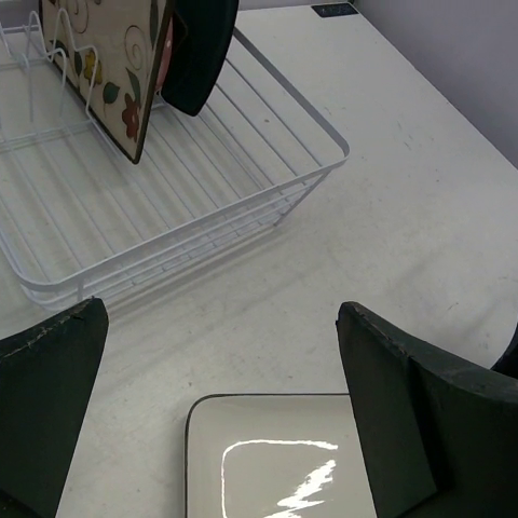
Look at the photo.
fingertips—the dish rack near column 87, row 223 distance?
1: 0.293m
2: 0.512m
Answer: 1
